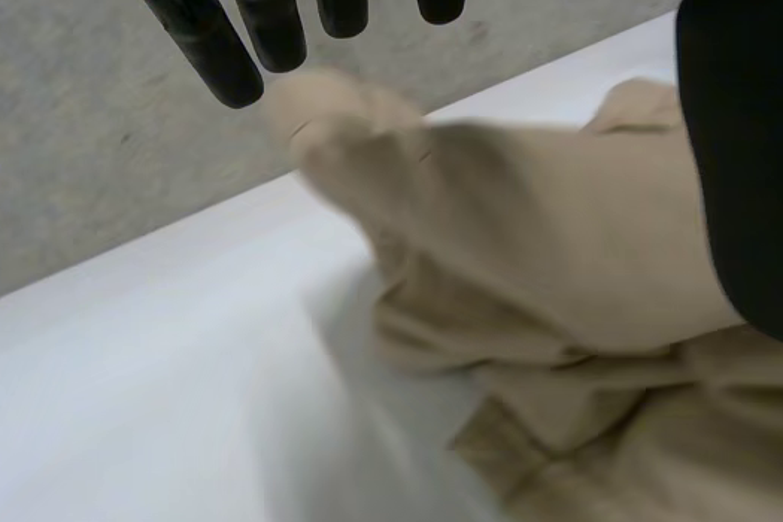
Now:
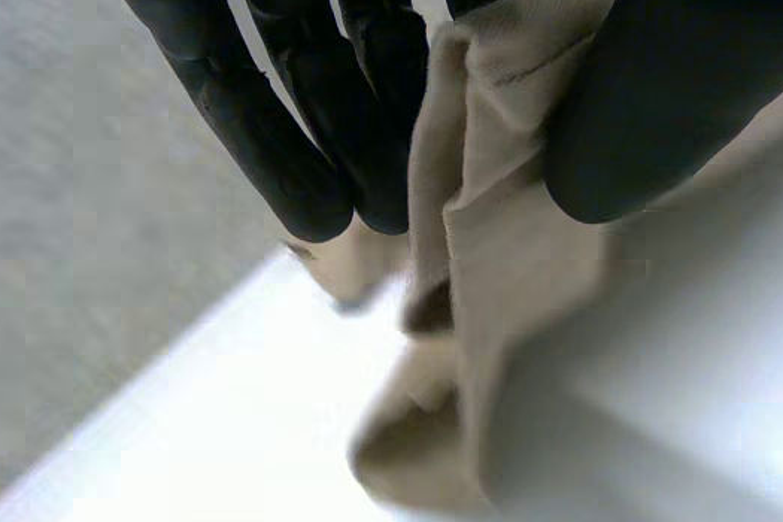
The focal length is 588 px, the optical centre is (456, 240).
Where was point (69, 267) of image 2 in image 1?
[41, 147]
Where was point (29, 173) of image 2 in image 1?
[30, 50]
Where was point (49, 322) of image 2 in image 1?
[7, 192]
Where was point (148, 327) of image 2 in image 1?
[98, 225]
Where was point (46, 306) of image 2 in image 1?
[9, 176]
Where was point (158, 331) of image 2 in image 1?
[107, 232]
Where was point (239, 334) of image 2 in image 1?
[179, 258]
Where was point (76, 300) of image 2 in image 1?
[39, 179]
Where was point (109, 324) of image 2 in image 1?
[63, 211]
